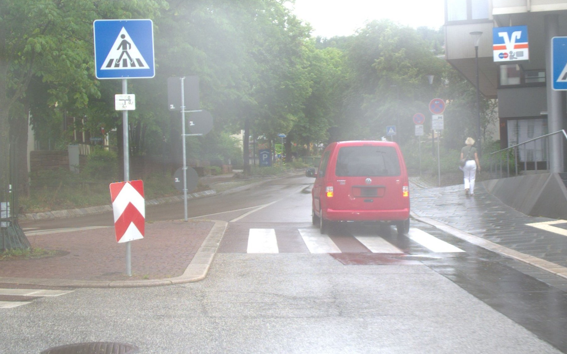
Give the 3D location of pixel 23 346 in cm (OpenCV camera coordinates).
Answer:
(-216, 140, 893)

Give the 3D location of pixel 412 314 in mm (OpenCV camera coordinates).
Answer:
(1291, 1376, 10776)

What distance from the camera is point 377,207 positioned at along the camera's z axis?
19951 millimetres

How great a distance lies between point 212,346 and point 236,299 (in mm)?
2853

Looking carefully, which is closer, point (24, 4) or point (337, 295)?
point (337, 295)

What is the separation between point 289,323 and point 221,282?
3.45 m

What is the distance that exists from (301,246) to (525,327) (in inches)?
345

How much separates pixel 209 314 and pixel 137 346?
74.8 inches

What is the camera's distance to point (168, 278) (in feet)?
44.0

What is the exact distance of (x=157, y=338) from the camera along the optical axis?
30.2ft

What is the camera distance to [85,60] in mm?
15206

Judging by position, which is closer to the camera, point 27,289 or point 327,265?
point 27,289

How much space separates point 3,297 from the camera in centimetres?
1258

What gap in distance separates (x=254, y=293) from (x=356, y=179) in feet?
25.4

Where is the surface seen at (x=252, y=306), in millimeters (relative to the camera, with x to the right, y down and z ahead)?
(-323, 1343, 11188)

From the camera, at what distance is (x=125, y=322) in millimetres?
10321

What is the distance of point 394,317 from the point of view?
1050 cm

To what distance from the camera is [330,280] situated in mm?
13567

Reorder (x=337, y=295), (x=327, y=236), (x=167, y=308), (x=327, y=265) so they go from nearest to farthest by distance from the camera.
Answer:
(x=167, y=308)
(x=337, y=295)
(x=327, y=265)
(x=327, y=236)

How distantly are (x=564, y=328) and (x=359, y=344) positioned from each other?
2.13 m

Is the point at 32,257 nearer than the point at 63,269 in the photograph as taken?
No

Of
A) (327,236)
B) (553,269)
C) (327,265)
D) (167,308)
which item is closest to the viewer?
(167,308)

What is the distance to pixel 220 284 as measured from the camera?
43.3ft
